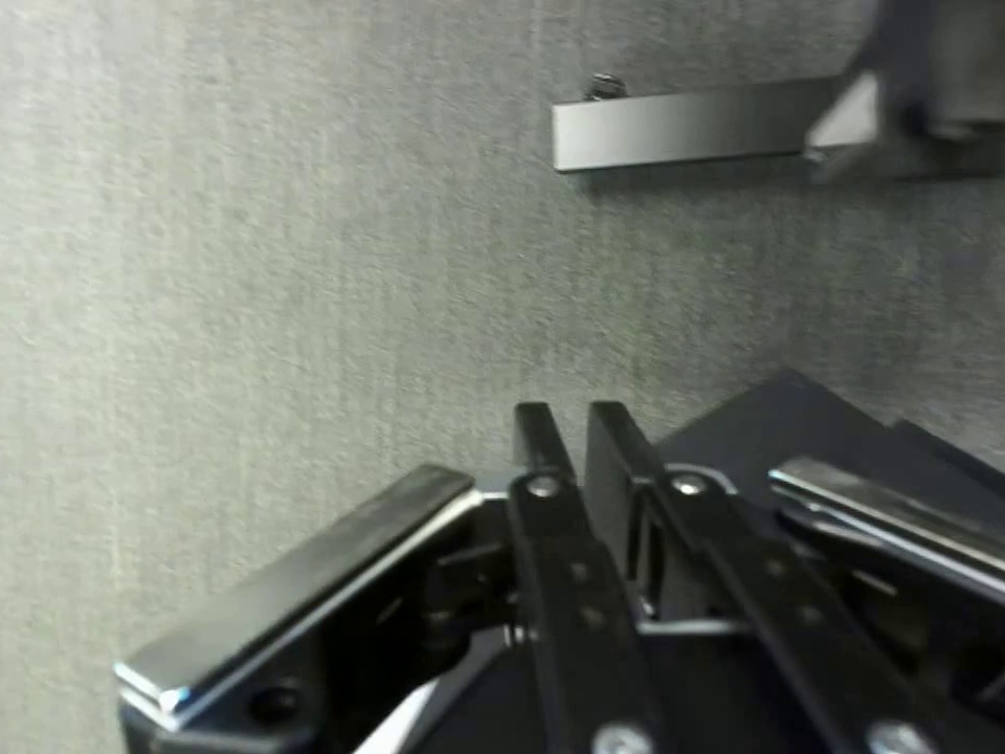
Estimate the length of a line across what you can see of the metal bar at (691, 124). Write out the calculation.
Real size ≈ 7.0 cm
Edge pixels: (689, 92), (695, 161)
Apparent size = √((695 − 689)² + (161 − 92)²) = 69 px
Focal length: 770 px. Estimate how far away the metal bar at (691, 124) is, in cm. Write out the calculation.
Distance from the camera = focal length × real size ÷ apparent size = 770 × 7.0 ÷ 69 = 78.1 cm
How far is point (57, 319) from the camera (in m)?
1.16
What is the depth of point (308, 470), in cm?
106.6
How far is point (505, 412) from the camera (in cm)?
96.3
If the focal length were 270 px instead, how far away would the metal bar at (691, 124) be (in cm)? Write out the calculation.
Distance from the camera = focal length × real size ÷ apparent size = 270 × 7.0 ÷ 69 = 27.4 cm
